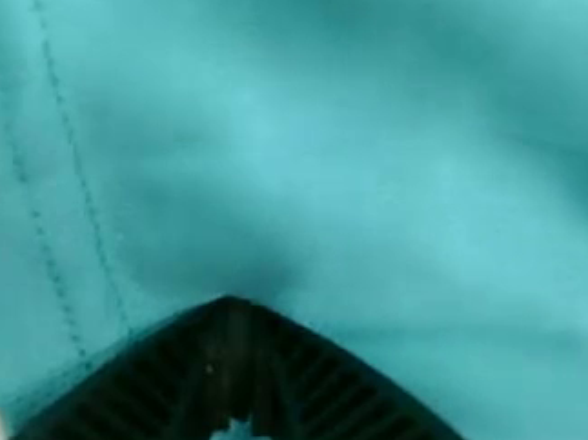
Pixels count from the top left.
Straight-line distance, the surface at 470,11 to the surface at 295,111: 2.6 centimeters.
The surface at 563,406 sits 13.0 centimeters from the camera.
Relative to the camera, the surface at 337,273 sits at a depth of 11.9 centimeters.
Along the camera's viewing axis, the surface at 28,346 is 11.8 centimeters out.
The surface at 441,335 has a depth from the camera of 12.5 centimeters.
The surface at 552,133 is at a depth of 11.6 centimeters.
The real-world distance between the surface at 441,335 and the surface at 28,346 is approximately 6.1 centimeters.
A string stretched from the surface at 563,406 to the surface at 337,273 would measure 4.3 centimeters.
